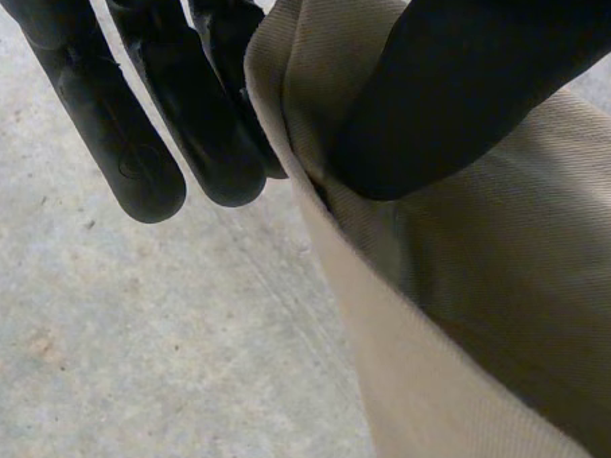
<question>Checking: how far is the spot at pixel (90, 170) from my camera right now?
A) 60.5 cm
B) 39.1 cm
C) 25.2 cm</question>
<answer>A) 60.5 cm</answer>
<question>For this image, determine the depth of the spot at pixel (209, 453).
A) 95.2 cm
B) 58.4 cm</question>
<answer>B) 58.4 cm</answer>
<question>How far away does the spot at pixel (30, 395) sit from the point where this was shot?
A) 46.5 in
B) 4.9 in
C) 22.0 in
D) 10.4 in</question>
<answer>C) 22.0 in</answer>
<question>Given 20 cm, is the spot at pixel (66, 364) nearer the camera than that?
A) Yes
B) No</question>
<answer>B) No</answer>
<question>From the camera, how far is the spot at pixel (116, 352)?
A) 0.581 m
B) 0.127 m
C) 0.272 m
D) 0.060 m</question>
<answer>A) 0.581 m</answer>
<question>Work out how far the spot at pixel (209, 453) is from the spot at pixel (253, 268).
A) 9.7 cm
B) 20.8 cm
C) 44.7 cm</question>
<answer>B) 20.8 cm</answer>
